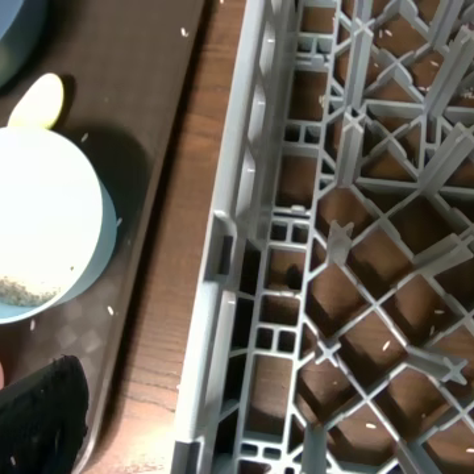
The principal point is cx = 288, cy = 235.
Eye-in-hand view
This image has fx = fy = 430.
- How far and in which direction is the light blue cup from the gripper's fingertips? Give it as x, y, z in mm using camera axes x right, y down, z forward.
= -173, -83, 178
